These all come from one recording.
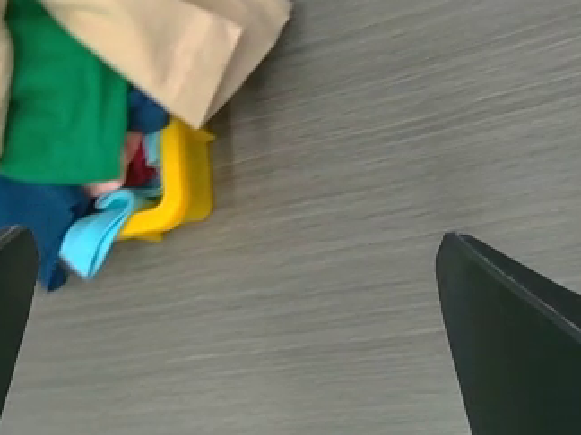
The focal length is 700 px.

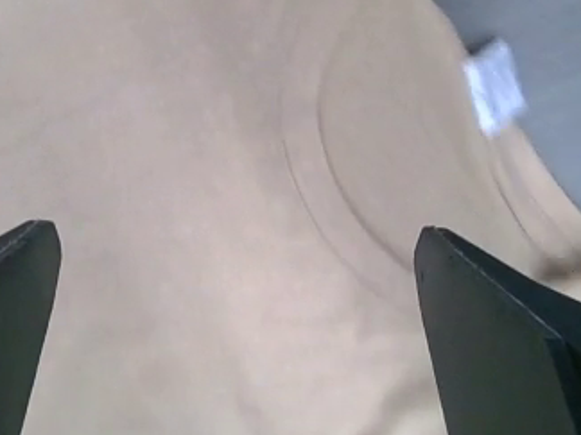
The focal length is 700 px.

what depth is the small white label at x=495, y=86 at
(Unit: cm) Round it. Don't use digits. Thirty-one centimetres.
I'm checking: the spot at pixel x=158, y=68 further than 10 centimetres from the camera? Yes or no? Yes.
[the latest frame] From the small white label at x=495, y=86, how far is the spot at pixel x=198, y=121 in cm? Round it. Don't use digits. Thirteen centimetres.
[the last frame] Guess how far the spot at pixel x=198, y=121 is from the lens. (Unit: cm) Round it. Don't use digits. Thirty-one centimetres.
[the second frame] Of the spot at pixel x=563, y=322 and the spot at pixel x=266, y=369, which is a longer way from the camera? The spot at pixel x=266, y=369.
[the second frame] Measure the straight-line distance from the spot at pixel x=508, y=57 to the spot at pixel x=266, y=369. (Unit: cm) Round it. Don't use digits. Eighteen centimetres.
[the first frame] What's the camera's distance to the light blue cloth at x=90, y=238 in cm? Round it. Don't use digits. Forty-one centimetres.
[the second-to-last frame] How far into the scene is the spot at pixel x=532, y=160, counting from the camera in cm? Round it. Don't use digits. Thirty-seven centimetres.
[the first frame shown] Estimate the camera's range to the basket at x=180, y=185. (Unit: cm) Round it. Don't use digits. Thirty-nine centimetres.
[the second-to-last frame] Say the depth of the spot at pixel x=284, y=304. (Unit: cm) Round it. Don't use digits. Forty-two centimetres.
